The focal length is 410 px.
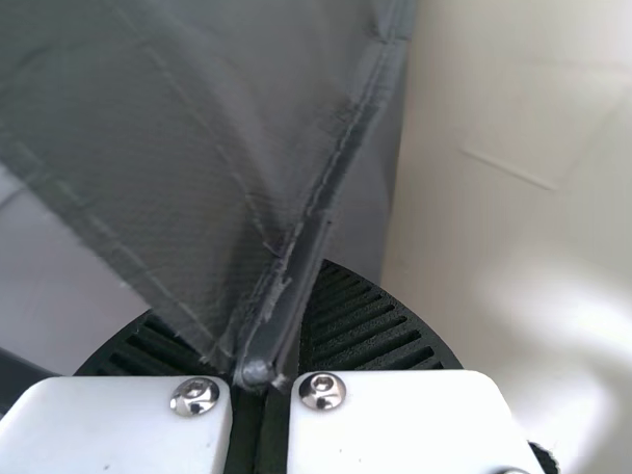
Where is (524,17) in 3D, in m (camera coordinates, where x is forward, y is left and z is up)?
(0.210, -0.107, 0.113)

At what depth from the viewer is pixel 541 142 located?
0.592 feet

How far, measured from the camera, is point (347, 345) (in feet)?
0.278

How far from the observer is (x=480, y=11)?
0.237 meters

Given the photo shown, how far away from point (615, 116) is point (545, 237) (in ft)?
0.173

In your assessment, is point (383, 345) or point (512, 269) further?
point (512, 269)

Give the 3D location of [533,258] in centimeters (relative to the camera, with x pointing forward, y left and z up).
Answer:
(16.7, -8.9, -0.9)

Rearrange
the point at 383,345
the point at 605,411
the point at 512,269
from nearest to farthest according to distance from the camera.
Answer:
the point at 383,345, the point at 605,411, the point at 512,269

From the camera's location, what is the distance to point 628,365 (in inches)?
5.17

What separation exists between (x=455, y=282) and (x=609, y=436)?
81 mm

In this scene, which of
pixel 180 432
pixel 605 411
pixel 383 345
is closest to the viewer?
pixel 180 432

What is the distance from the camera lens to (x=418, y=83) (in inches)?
10.33

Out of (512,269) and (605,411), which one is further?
(512,269)

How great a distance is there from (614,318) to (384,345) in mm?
103

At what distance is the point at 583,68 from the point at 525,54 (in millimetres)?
34

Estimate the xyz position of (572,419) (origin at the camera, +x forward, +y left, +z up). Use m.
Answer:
(0.139, -0.088, -0.062)

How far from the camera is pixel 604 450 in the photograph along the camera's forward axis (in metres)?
0.129

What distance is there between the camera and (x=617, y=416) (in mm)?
129

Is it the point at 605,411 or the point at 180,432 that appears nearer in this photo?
the point at 180,432

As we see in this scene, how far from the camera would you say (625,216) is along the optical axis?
145 millimetres

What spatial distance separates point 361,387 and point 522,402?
4.55 inches

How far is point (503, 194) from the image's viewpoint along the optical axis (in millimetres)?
187
